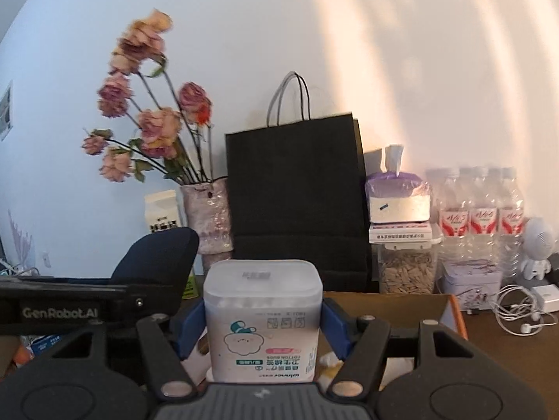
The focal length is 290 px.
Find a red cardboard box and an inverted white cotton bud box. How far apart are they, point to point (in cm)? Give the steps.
Red cardboard box: pixel (454, 307), depth: about 29.7 cm
Inverted white cotton bud box: pixel (262, 317), depth: about 11.8 cm
Difference across the image: about 24.3 cm
Depth difference = 29.7 - 11.8 = 17.9 cm
Straight-line distance = sqrt(difference across the image^2 + depth difference^2) = sqrt(24.3^2 + 17.9^2) = 30.2 cm
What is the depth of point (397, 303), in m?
0.36
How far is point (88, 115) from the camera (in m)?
0.85
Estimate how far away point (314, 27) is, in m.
0.49
